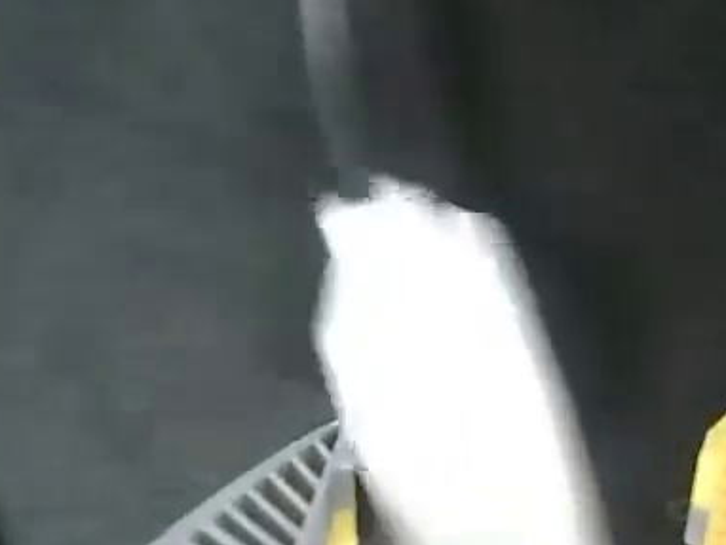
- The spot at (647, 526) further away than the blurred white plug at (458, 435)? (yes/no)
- yes
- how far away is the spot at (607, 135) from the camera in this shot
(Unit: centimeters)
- 11.1cm
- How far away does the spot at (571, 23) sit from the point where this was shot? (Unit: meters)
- 0.108m
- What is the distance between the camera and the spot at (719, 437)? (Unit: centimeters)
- 11.7cm
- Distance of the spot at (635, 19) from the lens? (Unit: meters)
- 0.107m
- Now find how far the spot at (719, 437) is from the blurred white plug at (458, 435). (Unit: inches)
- 1.6in
